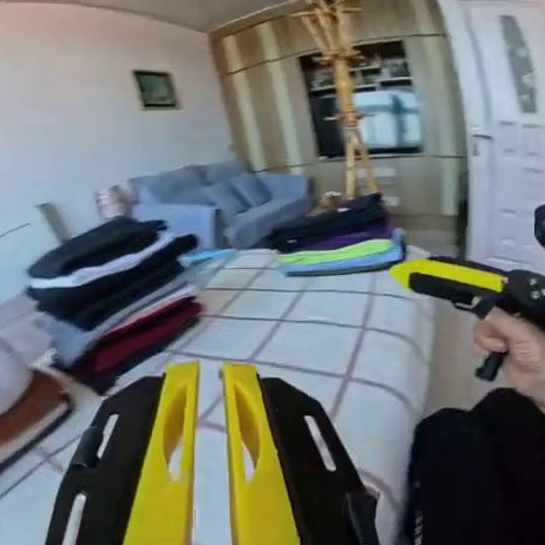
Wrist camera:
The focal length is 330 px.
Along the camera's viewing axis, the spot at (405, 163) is 4.53 metres out.
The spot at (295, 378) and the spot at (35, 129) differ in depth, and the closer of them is the spot at (295, 378).
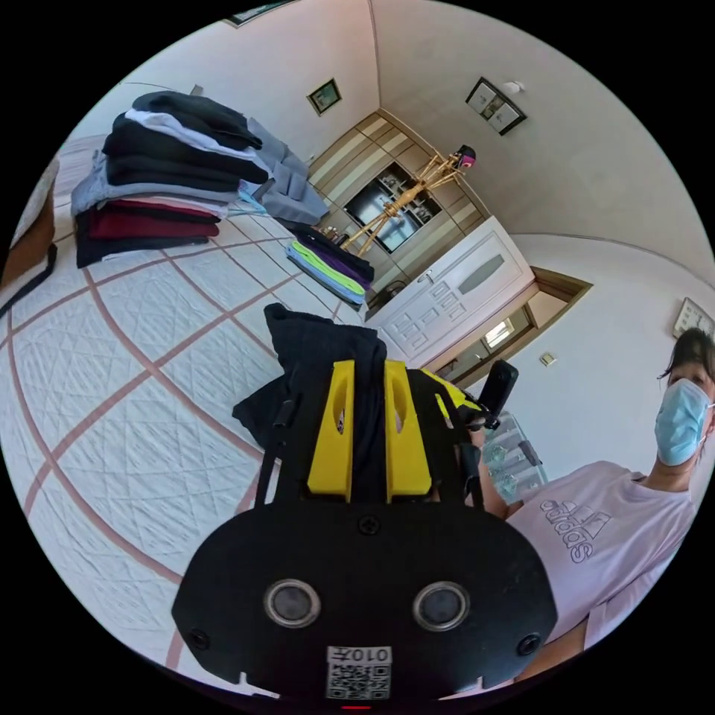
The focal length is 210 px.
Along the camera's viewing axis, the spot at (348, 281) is 0.96 metres out.
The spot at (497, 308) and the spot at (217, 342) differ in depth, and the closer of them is the spot at (217, 342).
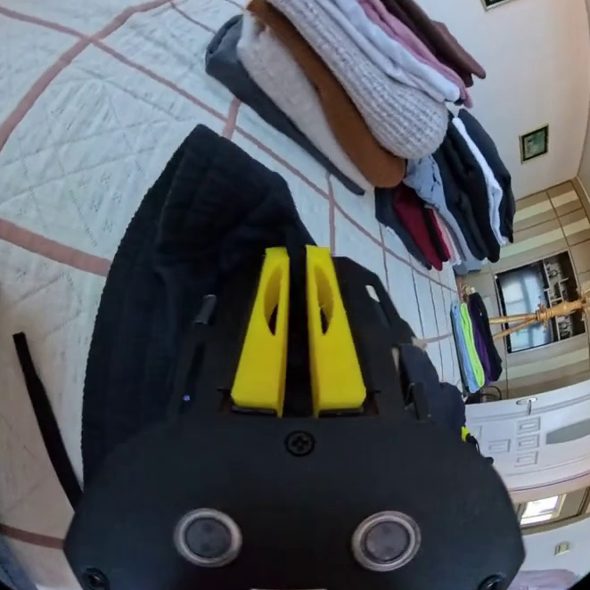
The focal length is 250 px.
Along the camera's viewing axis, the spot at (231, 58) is 0.24 metres out.
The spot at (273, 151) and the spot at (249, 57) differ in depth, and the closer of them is the spot at (249, 57).
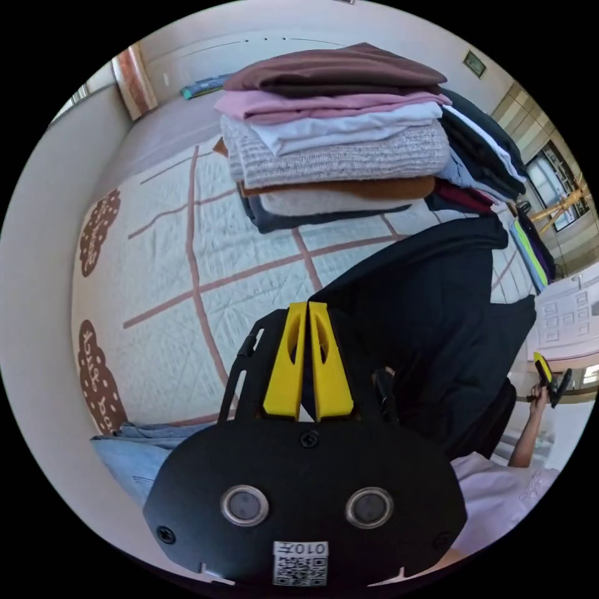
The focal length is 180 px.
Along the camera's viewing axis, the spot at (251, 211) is 0.32 metres out.
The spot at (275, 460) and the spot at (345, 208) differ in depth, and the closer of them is the spot at (275, 460).
